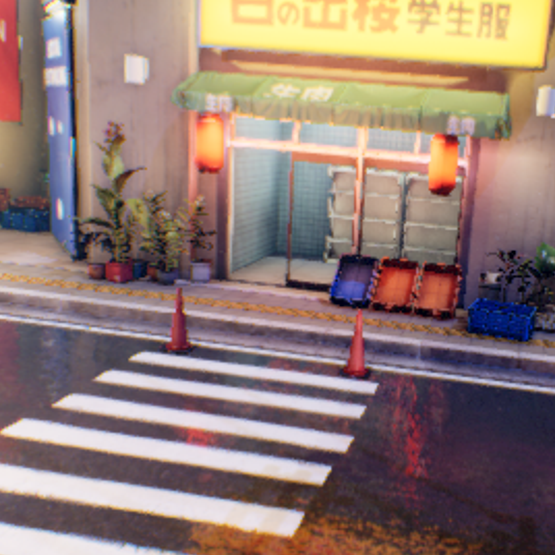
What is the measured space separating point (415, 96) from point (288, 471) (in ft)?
21.1

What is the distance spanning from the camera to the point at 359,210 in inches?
441

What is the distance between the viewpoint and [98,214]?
497 inches

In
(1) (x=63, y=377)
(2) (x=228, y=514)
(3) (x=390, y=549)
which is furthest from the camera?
(1) (x=63, y=377)

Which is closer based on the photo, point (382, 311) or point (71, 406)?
point (71, 406)

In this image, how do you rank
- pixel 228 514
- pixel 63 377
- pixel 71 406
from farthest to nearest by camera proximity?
pixel 63 377 > pixel 71 406 > pixel 228 514

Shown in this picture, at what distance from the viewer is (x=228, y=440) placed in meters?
6.76

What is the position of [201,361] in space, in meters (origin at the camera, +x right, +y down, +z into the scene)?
(-0.88, 1.08, 8.91)

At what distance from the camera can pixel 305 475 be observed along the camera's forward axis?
6059mm

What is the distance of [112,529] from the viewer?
211 inches

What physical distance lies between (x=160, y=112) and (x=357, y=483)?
7.92 metres

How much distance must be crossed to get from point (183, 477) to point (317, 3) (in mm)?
7731

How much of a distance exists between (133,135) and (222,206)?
187cm

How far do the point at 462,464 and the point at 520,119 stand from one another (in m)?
6.11

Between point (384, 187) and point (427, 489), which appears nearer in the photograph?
point (427, 489)

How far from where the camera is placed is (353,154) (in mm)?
11070

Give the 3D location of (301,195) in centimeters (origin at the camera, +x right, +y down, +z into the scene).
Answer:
(64, -179, 1474)

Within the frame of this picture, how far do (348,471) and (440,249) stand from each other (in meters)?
8.39

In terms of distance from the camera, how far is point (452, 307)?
34.1 ft

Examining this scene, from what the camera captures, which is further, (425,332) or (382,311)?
(382,311)

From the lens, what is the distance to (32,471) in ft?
20.5

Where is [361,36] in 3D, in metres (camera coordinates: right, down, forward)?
(1.39, -3.82, 10.45)

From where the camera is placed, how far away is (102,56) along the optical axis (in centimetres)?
1196
